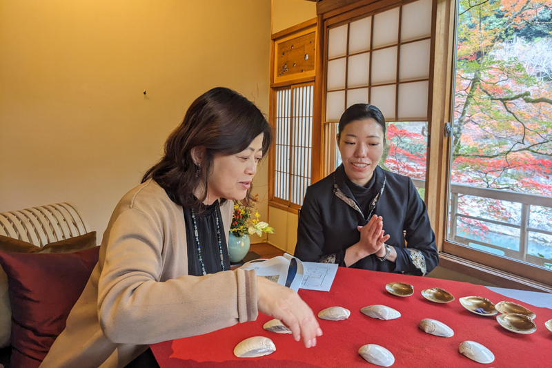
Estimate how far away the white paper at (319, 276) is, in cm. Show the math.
Edge pixels: (303, 266), (338, 266)
True size ≈ 12.8 cm
Apparent size = 338 - 303 = 35 px
Focal length ≈ 370 px
Depth = focal length × true size / apparent size = 370 × 12.8 / 35 = 135.3 cm
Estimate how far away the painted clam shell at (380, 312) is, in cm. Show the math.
Edge pixels: (361, 308), (400, 316)
True size ≈ 10.9 cm
Apparent size = √((400 - 361)² + (316 - 308)²) = 40 px
Depth = focal length × true size / apparent size = 370 × 10.9 / 40 = 100.8 cm
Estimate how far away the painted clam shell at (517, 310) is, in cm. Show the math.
Edge pixels: (494, 306), (535, 314)
True size ≈ 11.8 cm
Apparent size = √((535 - 494)² + (314 - 306)²) = 42 px
Depth = focal length × true size / apparent size = 370 × 11.8 / 42 = 104.0 cm
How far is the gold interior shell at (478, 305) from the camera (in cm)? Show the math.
Edge pixels: (459, 301), (495, 308)
True size ≈ 10.9 cm
Apparent size = √((495 - 459)² + (308 - 301)²) = 37 px
Depth = focal length × true size / apparent size = 370 × 10.9 / 37 = 109.0 cm
